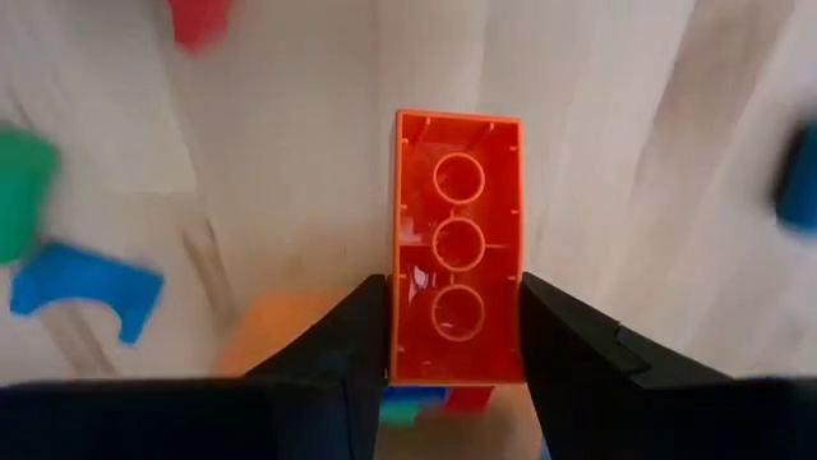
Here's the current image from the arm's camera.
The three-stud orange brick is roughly 1.2 in across.
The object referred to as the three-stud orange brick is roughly 2.5 in long.
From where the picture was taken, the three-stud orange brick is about 3.9 in away.
